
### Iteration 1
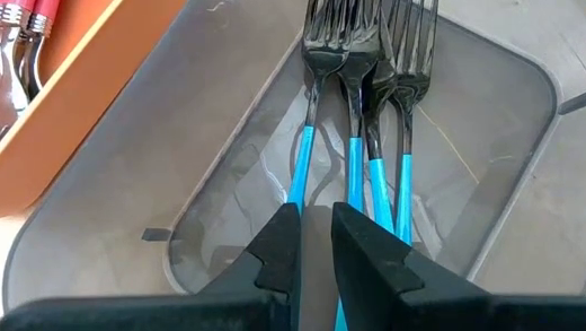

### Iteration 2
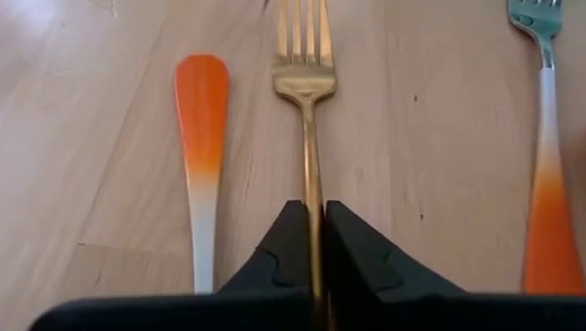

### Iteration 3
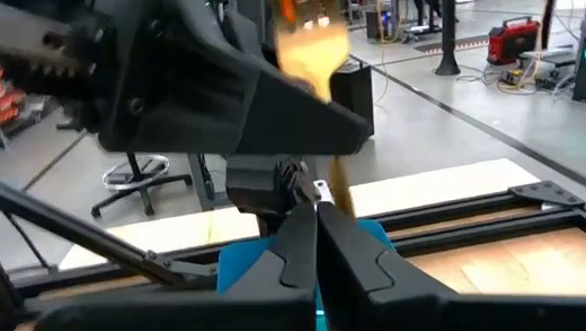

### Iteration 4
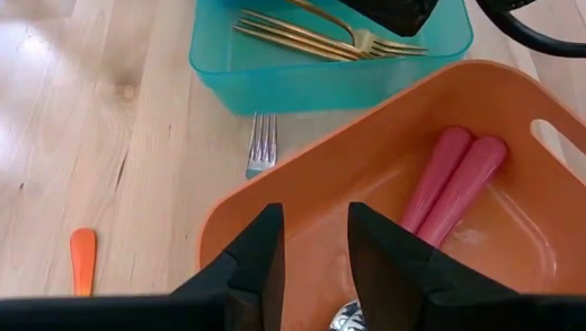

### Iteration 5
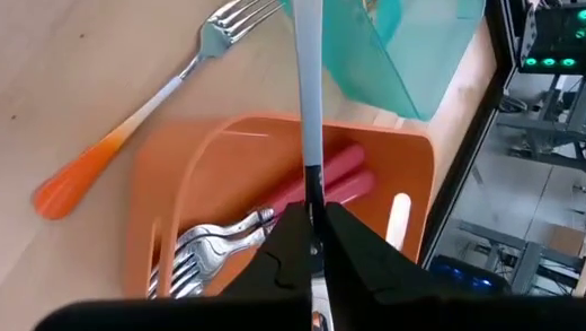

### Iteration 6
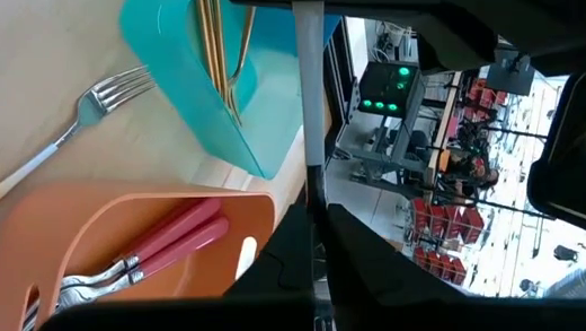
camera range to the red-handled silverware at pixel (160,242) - 28cm
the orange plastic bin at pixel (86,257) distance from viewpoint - 25cm
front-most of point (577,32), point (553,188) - point (577,32)
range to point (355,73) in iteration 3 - 281cm
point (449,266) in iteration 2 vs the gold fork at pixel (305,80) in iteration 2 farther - the gold fork at pixel (305,80) in iteration 2
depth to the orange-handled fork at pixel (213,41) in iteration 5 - 21cm
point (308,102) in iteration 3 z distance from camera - 12cm
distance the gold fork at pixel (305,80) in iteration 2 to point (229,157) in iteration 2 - 4cm
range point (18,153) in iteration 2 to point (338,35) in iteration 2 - 13cm
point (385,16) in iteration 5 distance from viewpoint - 32cm
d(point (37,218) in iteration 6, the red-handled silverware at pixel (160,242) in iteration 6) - 11cm
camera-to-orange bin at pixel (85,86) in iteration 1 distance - 15cm
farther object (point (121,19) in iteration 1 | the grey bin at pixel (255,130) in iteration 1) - the grey bin at pixel (255,130) in iteration 1
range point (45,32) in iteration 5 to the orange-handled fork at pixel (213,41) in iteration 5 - 8cm
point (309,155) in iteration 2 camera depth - 12cm
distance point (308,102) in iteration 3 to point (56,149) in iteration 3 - 400cm
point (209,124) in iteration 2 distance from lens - 12cm
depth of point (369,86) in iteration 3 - 289cm
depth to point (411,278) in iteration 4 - 7cm
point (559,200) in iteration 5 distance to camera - 376cm
